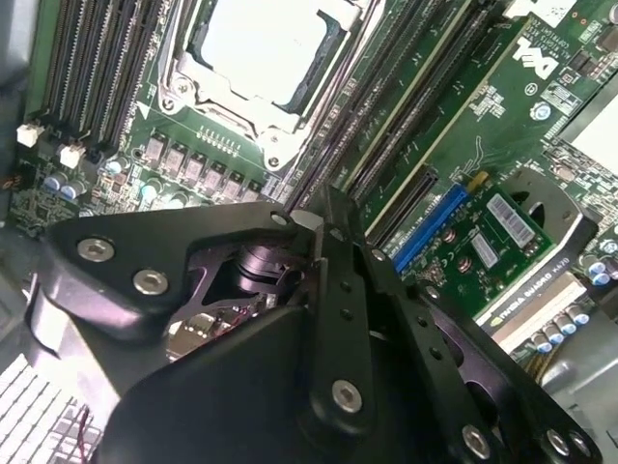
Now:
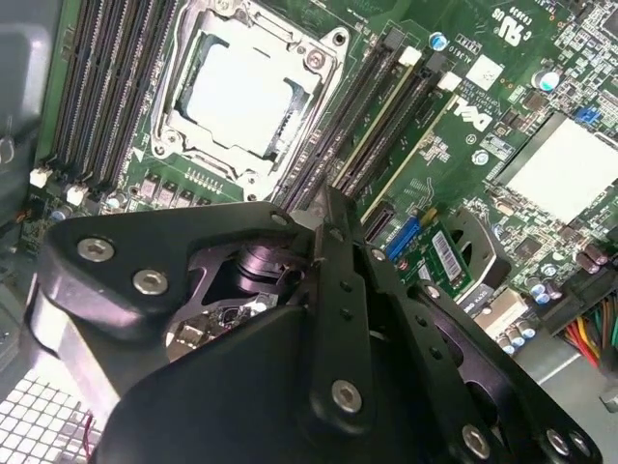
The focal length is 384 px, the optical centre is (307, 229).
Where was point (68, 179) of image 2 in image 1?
[61, 137]
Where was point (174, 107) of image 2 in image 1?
[186, 50]
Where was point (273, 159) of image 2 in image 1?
[300, 113]
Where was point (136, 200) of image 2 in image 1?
[140, 165]
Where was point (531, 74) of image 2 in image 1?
[610, 7]
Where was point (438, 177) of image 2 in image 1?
[490, 136]
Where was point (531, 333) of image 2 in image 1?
[585, 318]
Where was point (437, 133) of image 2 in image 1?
[492, 82]
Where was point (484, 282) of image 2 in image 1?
[567, 246]
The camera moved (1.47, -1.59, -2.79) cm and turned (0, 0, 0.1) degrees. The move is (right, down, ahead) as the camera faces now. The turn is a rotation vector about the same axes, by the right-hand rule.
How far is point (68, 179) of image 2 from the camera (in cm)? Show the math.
Same point in image 1: (61, 137)
Lens distortion: small
With the camera's turn undone = (61, 137) rotated by (0, 0, -0.1) degrees = (61, 137)
Shift in y = 137 − 179 = -42 px
Pixels from centre = 137 − 229 = -92 px
Depth = (focal length × move down − pixels from centre × move ahead) / shift = (384 × (-1.59) − (-92) × (-2.79)) / (-42) = (-610.56 − 256.68) / (-42) = -867.24 / (-42) = 20.6 cm
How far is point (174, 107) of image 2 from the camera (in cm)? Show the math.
Same point in image 1: (186, 50)
Lens distortion: small
With the camera's turn undone = (186, 50) rotated by (0, 0, -0.1) degrees = (186, 50)
Shift in y = 50 − 107 = -57 px
Pixels from centre = 50 − 229 = -179 px
Depth = (focal length × move down − pixels from centre × move ahead) / shift = (384 × (-1.59) − (-179) × (-2.79)) / (-57) = (-610.56 − 499.41) / (-57) = -1109.97 / (-57) = 19.5 cm
